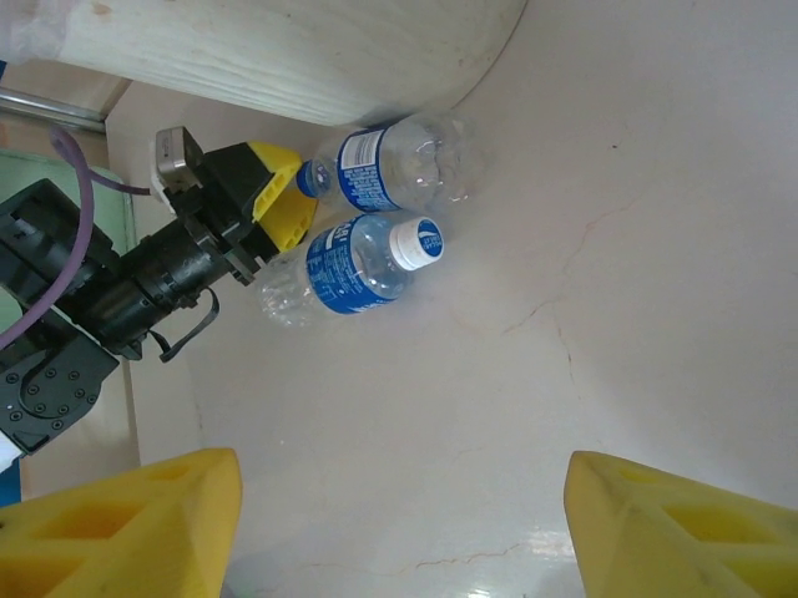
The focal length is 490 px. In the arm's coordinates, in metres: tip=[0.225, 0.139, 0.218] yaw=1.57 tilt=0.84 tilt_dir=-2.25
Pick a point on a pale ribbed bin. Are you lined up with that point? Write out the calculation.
Pale ribbed bin: at (314, 61)
Spot straight below the gripper: (668, 370)
Offset right in the picture ≈ -0.133 m
Offset up in the picture ≈ 0.158 m
Picture right, in the arm's axes = (cos(yaw), sin(yaw)) = (cos(1.57), sin(1.57)) = (0.001, 1.000)
Picture up, in the arm's axes = (-sin(yaw), cos(yaw)) = (-1.000, 0.001)
Move = offset right × picture right + offset up × picture up = -0.133 × (0.001, 1.000) + 0.158 × (-1.000, 0.001) = (-0.158, -0.133) m
Goal = tip + move = (0.225, 0.139) + (-0.158, -0.133) = (0.067, 0.006) m
Length of the move = √((-0.158)² + (-0.133)²) = 0.207 m
Lined up (within 0.02 m)? 0.207 ≥ 0.02, so no
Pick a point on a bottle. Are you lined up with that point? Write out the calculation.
Bottle: at (358, 264)
Spot straight below the gripper: (668, 370)
Offset right in the picture ≈ -0.167 m
Offset up in the picture ≈ 0.060 m
Picture right, in the arm's axes = (cos(yaw), sin(yaw)) = (cos(1.57), sin(1.57)) = (0.001, 1.000)
Picture up, in the arm's axes = (-sin(yaw), cos(yaw)) = (-1.000, 0.001)
Move = offset right × picture right + offset up × picture up = -0.167 × (0.001, 1.000) + 0.060 × (-1.000, 0.001) = (-0.060, -0.167) m
Goal = tip + move = (0.225, 0.139) + (-0.060, -0.167) = (0.165, -0.028) m
Length of the move = √((-0.060)² + (-0.167)²) = 0.177 m
Lined up (within 0.02 m)? 0.177 ≥ 0.02, so no
